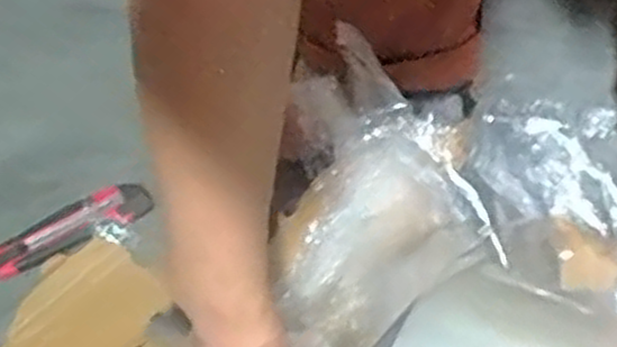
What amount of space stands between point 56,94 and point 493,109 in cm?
44.1

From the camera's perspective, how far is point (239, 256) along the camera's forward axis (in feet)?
1.290

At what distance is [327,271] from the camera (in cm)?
67.5

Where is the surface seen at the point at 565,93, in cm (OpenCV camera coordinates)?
(25.2, -7.8, 79.0)

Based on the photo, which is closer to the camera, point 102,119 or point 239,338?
point 239,338

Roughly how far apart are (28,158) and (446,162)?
426mm

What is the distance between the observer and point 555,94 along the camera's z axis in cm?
78.9

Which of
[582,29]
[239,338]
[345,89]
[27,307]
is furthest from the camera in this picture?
[582,29]

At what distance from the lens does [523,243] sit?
672 millimetres

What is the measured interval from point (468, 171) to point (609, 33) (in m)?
0.354

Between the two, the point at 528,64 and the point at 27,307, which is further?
the point at 528,64

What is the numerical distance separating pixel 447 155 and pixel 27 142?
1.426ft

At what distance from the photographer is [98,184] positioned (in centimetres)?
76.9

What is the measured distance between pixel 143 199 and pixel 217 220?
0.394 m

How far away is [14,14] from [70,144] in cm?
22.8

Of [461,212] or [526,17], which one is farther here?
[526,17]

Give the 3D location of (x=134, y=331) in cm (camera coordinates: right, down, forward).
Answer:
(-14.4, 13.1, 71.0)

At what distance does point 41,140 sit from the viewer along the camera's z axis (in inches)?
32.42

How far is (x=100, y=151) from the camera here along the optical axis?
80.9cm

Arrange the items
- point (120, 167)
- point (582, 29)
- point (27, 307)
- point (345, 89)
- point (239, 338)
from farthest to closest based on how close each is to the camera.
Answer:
point (582, 29)
point (120, 167)
point (27, 307)
point (345, 89)
point (239, 338)

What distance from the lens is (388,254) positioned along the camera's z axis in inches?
26.35

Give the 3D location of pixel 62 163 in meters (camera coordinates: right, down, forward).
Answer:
(-0.235, -0.011, 0.802)

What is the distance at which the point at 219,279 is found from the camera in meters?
0.406
